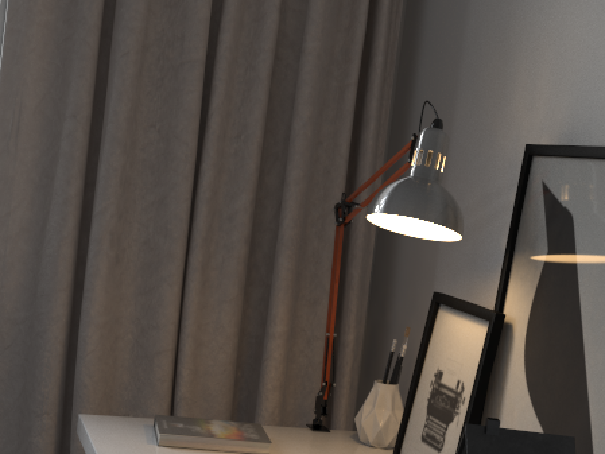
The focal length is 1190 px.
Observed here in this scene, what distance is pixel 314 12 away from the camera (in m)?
2.53

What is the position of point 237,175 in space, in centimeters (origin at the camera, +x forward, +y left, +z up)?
(255, 14, 11)

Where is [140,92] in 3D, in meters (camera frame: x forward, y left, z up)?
(2.49, 0.34, 0.28)

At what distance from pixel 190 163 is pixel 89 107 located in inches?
9.4

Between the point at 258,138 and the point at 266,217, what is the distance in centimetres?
19

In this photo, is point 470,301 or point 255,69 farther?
point 255,69

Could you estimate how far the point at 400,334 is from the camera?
259cm

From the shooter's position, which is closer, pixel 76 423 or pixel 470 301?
pixel 470 301

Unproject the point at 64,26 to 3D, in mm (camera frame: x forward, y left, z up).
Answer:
(2447, 493, 415)

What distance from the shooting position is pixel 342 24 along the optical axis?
2.62m

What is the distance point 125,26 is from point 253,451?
89 cm

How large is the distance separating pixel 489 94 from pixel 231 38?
1.89 feet

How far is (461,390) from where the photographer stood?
6.67 ft

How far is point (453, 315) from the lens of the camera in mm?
2132

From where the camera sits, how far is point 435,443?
2071 millimetres

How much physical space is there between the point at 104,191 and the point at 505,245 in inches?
33.7

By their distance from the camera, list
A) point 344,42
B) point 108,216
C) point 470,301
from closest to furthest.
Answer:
point 470,301 < point 108,216 < point 344,42

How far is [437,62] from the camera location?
2546 millimetres

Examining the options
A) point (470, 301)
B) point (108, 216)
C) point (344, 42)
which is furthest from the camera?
point (344, 42)

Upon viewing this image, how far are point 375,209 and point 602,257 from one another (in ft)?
1.31

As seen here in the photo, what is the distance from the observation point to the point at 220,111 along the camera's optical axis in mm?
2513

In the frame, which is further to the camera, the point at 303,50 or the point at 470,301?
the point at 303,50

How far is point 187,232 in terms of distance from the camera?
252 centimetres
